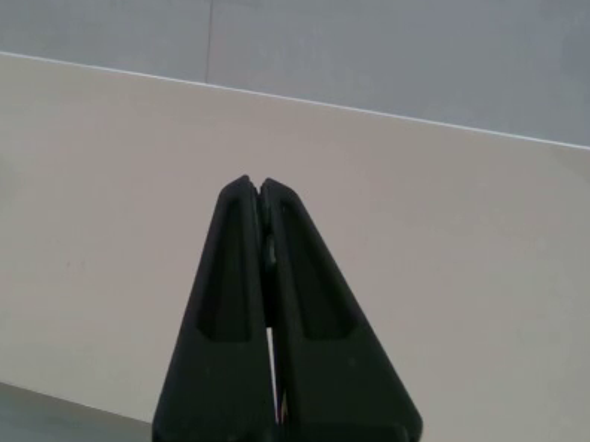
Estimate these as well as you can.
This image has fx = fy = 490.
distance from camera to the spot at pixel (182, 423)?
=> 6.2 cm, roughly.
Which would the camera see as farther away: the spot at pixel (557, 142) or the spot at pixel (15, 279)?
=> The spot at pixel (557, 142) is more distant.
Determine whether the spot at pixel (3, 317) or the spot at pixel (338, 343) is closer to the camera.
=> Looks like the spot at pixel (338, 343).
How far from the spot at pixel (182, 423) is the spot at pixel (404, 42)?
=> About 68.9 cm.
